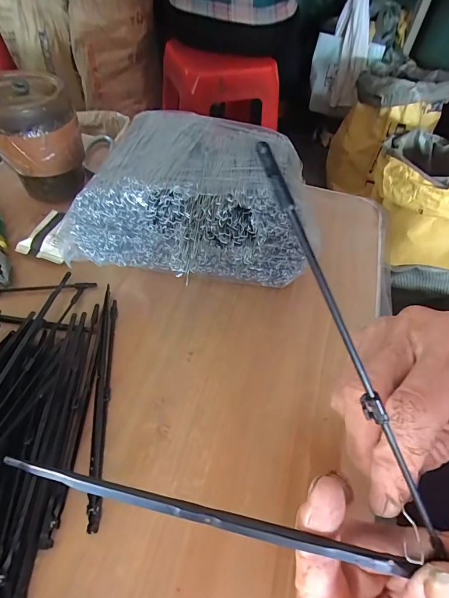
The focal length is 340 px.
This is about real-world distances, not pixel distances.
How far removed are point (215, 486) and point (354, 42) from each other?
6.365 ft

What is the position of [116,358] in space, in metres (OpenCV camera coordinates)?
(-0.090, 0.049, 0.283)

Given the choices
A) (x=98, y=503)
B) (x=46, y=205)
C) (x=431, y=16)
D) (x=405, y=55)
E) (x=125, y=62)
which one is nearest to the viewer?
(x=98, y=503)

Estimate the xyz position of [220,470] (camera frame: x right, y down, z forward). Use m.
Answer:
(-0.003, 0.121, 0.240)

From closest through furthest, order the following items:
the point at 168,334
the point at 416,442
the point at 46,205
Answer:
1. the point at 416,442
2. the point at 168,334
3. the point at 46,205

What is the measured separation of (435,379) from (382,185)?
0.900 m

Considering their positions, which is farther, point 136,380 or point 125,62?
point 125,62

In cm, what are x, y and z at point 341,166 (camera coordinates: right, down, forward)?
(43.1, -48.9, 126.3)

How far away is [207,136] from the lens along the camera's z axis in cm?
37.3

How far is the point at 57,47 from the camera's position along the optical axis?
1.252 meters

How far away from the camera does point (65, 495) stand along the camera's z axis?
0.725 feet

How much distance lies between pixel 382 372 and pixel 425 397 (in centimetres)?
2.3

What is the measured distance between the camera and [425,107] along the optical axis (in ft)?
3.639

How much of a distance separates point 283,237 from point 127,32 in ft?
4.071

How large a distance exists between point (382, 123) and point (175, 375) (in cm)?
118.7

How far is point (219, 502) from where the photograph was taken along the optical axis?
0.229m

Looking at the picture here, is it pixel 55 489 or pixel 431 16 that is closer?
pixel 55 489

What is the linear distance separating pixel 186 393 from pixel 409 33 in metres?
1.970

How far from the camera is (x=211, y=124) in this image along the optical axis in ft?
1.252

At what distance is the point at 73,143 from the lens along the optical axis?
354mm

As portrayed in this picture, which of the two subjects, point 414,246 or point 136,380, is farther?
point 414,246

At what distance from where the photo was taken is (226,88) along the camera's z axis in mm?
1058

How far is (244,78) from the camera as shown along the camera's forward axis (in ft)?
3.443
